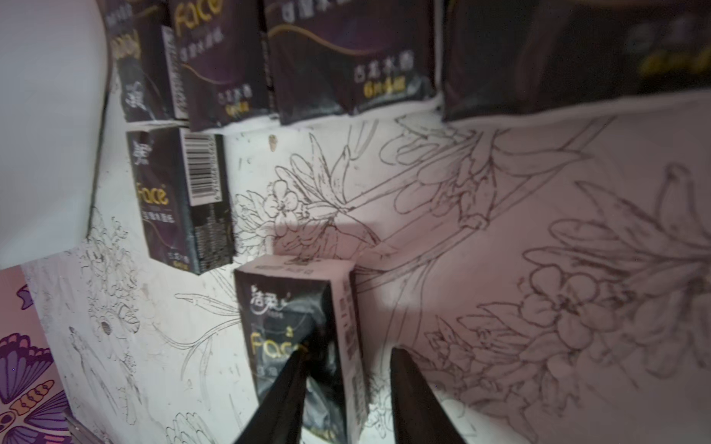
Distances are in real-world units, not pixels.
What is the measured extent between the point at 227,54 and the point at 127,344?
0.29 metres

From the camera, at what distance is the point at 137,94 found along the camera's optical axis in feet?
0.35

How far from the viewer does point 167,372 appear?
0.21 m

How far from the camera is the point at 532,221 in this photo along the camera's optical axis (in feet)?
0.23

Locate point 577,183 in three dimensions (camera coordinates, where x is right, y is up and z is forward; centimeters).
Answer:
(5.5, 0.9, 6.5)

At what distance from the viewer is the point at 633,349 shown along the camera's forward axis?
0.07 meters

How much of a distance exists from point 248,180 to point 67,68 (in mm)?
131

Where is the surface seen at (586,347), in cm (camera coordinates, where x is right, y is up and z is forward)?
(6.2, -3.1, 7.2)

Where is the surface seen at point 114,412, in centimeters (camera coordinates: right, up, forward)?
(-30.3, -22.3, 31.6)

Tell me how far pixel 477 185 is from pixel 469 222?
1.1 centimetres

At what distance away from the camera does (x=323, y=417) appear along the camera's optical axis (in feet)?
0.31

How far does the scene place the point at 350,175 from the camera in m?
0.09

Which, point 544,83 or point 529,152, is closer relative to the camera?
point 544,83

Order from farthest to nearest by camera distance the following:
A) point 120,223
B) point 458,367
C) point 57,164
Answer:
1. point 120,223
2. point 57,164
3. point 458,367

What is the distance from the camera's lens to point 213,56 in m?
0.08

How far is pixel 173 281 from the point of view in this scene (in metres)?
0.17

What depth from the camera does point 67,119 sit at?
156 millimetres

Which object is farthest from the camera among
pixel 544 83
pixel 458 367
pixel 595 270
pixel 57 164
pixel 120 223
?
pixel 120 223

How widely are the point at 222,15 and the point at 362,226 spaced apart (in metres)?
0.08

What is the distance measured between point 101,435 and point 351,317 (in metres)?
0.54

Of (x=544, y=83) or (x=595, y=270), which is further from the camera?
(x=595, y=270)

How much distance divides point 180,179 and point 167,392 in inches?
8.31

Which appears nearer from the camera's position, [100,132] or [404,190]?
[404,190]
